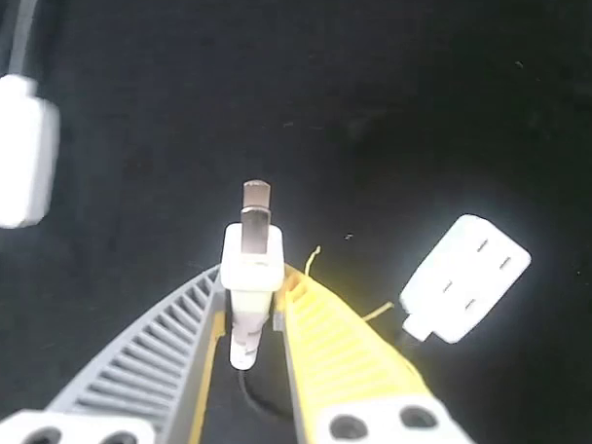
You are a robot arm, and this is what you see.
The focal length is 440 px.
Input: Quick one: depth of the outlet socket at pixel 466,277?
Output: 18.6 centimetres.
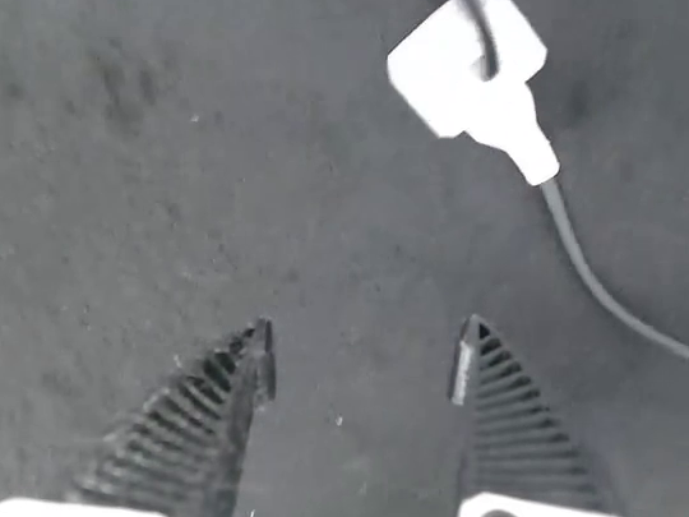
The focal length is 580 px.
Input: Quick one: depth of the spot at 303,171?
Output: 17.8 centimetres.
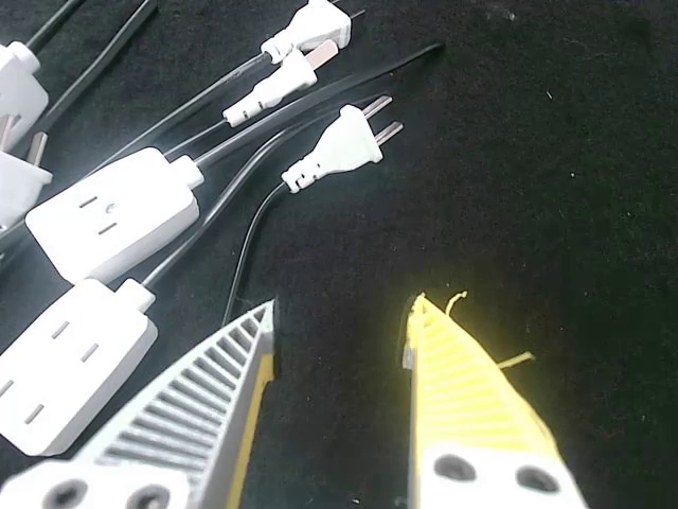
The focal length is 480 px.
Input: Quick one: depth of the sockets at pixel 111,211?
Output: 16.4 centimetres.
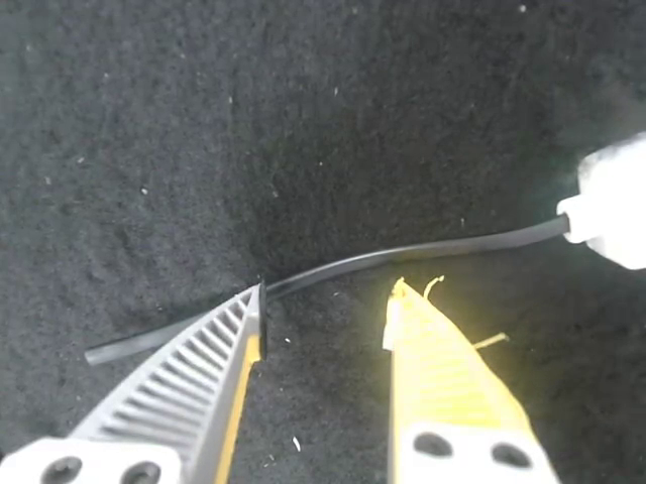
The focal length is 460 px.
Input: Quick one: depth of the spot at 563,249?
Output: 13.1 centimetres.
